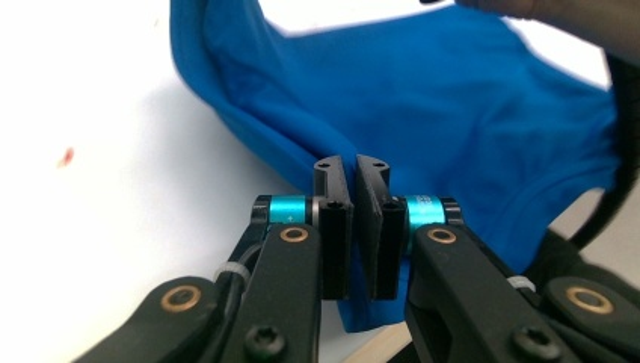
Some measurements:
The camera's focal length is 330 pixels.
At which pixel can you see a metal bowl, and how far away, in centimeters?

This image doesn't seem to have a metal bowl in it.

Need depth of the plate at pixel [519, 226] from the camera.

I don't see a plate.

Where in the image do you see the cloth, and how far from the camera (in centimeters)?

[423, 97], 24.6 cm

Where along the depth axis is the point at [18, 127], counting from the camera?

It's about 17.2 cm away.

